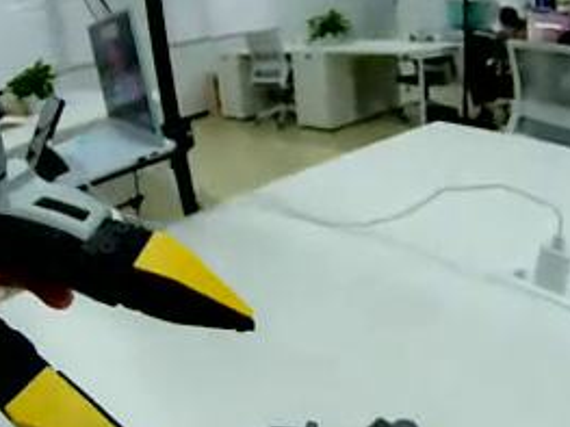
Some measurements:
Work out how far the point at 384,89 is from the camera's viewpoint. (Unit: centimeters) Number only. 440.5
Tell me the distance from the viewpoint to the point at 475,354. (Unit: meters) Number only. 0.396
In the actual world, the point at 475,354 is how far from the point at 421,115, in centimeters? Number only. 386.2
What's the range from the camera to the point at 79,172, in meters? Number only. 0.731
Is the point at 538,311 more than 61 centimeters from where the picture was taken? No
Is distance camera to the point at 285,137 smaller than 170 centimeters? No
